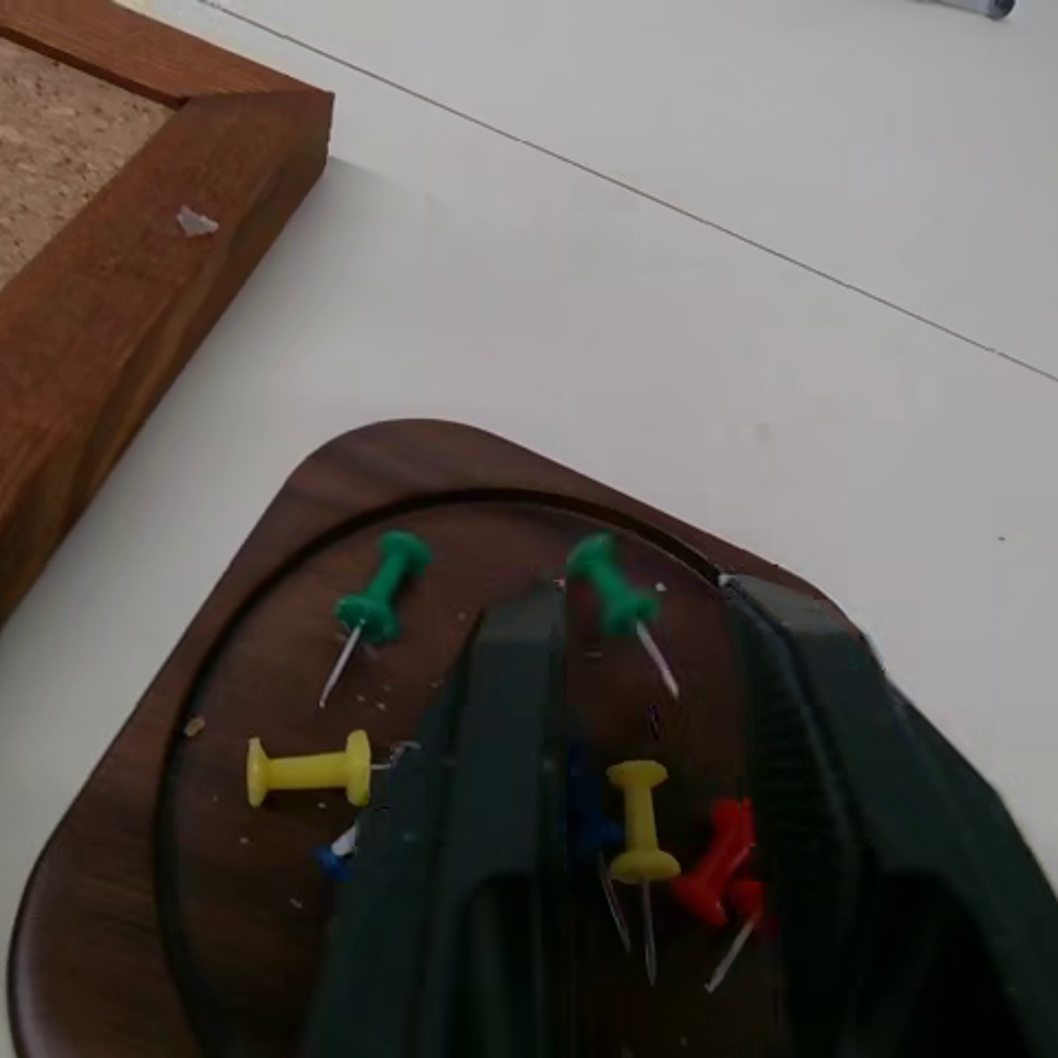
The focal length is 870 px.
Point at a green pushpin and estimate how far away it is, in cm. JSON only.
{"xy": [369, 616], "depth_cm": 10.8}
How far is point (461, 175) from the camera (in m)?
0.175
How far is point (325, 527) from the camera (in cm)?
11.3
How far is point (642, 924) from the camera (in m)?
0.100
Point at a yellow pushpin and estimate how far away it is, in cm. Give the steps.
Position in the image: (318, 776)
Edges: (247, 768), (369, 768)
Span in the image = 369 - 247 = 122 px
Real span ≈ 1.3 cm
Distance = focal length · real span / span in the image = 870 · 1.3 / 122 = 9.3 cm
